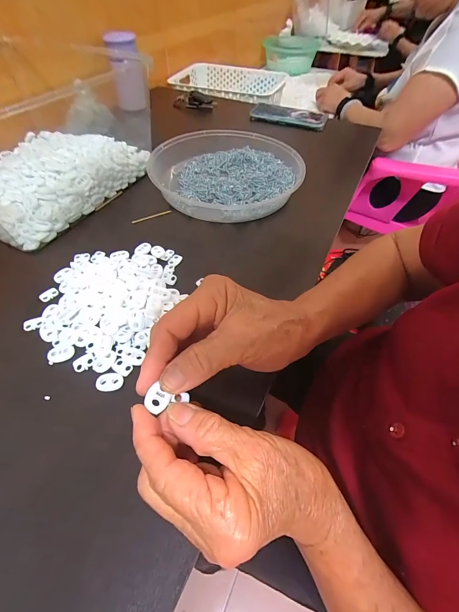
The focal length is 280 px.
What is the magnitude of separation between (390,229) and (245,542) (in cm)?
108.4

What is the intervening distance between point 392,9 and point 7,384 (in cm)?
234.0

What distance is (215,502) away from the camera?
5.18 inches

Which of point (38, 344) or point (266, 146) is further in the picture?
point (266, 146)

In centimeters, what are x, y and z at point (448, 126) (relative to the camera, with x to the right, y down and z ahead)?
(59.6, -48.8, 75.5)

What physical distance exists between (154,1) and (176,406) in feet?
3.718

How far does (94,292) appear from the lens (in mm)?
292

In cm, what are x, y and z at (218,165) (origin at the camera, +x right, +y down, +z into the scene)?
(-1.8, -24.2, 47.7)

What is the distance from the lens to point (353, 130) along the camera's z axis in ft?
1.999

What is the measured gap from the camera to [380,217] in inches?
37.20

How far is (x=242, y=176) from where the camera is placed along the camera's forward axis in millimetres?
454

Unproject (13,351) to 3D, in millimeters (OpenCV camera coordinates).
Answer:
(-206, 43, 265)

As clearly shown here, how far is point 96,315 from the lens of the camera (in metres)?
0.276

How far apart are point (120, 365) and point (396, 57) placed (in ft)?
6.443

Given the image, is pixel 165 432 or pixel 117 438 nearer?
pixel 165 432

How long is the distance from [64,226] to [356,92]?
1141 millimetres

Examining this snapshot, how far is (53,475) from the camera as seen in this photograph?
202 mm

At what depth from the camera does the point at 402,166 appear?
2.510 feet

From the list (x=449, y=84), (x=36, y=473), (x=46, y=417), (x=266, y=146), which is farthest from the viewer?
(x=449, y=84)

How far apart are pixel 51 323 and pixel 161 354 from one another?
16.7 cm

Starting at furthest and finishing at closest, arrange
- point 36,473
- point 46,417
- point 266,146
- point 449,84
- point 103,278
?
point 449,84, point 266,146, point 103,278, point 46,417, point 36,473

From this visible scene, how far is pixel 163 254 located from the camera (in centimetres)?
34.0

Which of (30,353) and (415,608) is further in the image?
(30,353)
